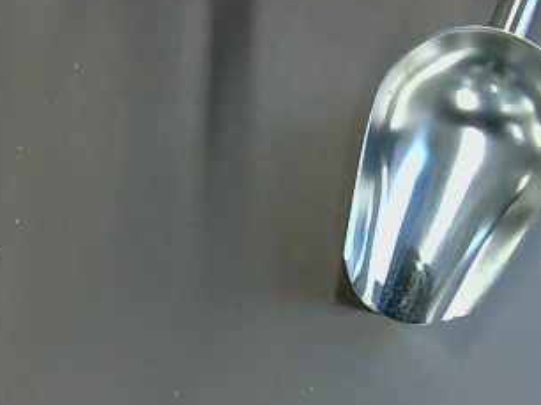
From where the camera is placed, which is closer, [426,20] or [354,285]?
[354,285]

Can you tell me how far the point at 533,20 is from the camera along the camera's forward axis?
0.484 metres

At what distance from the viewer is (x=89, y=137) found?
1.438ft

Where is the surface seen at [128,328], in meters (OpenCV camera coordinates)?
(-0.071, 0.063, 0.404)

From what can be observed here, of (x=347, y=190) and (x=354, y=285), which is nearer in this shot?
(x=354, y=285)

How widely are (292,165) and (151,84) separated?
9.0 cm

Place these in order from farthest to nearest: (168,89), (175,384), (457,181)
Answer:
(168,89) > (457,181) > (175,384)

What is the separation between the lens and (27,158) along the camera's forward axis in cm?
43.1

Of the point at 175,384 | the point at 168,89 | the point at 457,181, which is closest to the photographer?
the point at 175,384

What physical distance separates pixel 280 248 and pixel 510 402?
0.438 feet

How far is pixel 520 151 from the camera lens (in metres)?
0.426

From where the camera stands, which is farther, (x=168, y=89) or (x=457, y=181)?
(x=168, y=89)

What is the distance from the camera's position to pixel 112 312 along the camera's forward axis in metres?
0.406

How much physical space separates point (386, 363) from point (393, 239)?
61 mm

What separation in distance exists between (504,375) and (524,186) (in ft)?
0.305

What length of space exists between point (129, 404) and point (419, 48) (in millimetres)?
228

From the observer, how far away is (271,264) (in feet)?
1.386

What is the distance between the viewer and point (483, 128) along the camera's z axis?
0.432m

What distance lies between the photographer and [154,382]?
39.6 cm

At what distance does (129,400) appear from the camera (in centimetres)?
39.2

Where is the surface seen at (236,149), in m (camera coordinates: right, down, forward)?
(-0.019, -0.028, 0.443)

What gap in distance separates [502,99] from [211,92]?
149mm

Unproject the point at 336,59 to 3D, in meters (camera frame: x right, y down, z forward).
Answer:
(0.036, -0.079, 0.467)
